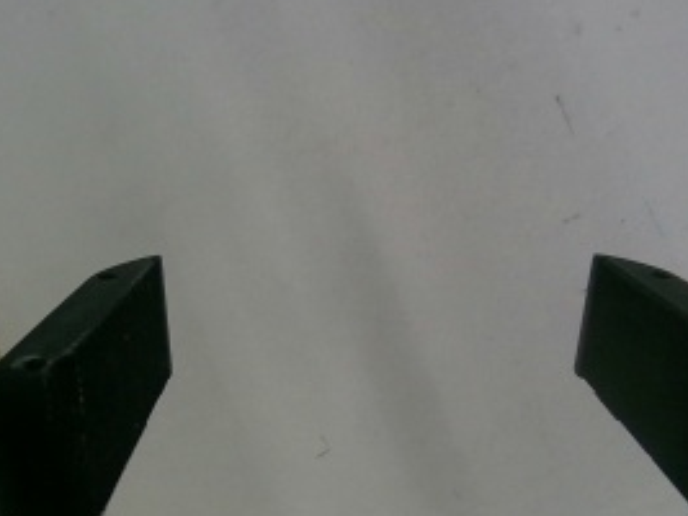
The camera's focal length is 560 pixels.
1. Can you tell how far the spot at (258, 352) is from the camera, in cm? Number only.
21.2
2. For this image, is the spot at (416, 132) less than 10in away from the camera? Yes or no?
Yes.
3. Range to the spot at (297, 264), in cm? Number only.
21.2
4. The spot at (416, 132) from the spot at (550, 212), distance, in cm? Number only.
5.8
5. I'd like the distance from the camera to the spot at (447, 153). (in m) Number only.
0.211
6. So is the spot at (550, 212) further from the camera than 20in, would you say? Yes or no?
No.
